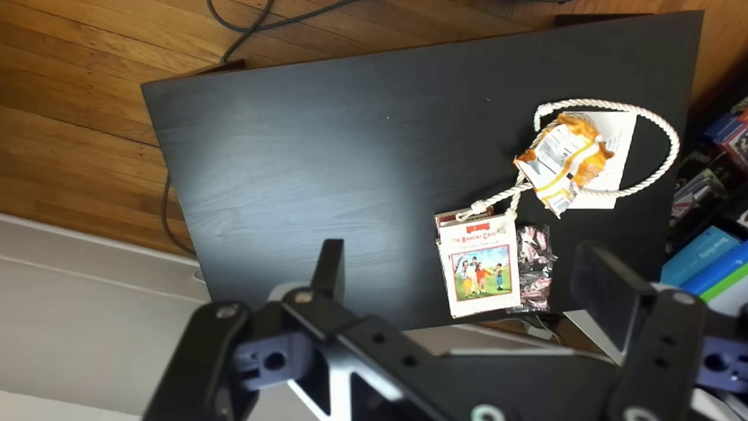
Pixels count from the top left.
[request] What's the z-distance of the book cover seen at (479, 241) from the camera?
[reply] 766 millimeters
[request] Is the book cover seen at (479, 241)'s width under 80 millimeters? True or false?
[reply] False
